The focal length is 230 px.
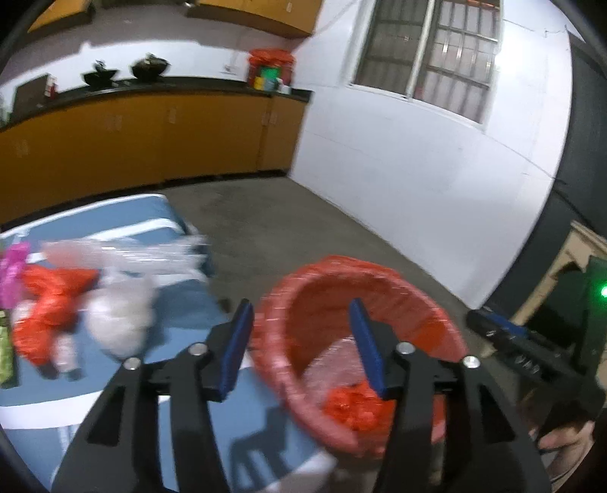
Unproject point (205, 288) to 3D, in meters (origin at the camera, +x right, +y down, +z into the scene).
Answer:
(-0.120, 0.050, 0.266)

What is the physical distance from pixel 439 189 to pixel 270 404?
55.23 inches

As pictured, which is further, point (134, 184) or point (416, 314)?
point (134, 184)

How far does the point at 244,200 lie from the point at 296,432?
1.588 meters

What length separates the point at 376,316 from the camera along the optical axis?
385mm

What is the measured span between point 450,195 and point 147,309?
1.437 metres

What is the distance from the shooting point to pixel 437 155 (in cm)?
112.9

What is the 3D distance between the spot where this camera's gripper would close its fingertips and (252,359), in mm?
121

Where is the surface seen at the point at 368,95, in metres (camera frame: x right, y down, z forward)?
(0.477, -1.085, 1.356)

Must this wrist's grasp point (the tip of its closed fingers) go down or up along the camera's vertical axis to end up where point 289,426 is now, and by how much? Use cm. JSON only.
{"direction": "down", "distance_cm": 11.6}

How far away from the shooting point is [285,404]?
17.2 cm

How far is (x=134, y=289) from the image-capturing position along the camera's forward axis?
6.74 inches

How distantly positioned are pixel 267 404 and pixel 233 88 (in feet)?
5.880

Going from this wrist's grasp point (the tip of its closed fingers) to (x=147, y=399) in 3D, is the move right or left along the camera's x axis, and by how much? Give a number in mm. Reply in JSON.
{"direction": "left", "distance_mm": 51}

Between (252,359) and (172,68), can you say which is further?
(172,68)

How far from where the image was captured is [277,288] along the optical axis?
295 millimetres

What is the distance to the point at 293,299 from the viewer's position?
0.929 feet

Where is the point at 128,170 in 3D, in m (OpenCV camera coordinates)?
(-1.181, -0.527, 1.189)

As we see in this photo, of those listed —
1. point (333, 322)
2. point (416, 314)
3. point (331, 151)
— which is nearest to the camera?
point (416, 314)

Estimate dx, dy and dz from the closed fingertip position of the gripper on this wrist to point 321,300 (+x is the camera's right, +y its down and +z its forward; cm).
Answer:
(2.9, 4.6, 21.9)

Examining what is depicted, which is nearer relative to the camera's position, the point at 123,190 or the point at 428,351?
the point at 428,351

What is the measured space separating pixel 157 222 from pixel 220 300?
0.599 m

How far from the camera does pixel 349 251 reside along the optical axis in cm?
136.2

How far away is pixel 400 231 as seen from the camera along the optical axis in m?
1.455

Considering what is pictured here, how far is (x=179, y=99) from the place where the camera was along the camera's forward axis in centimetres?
114.8

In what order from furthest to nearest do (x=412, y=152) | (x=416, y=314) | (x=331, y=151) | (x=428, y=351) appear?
(x=331, y=151), (x=412, y=152), (x=416, y=314), (x=428, y=351)

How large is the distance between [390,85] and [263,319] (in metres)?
1.905
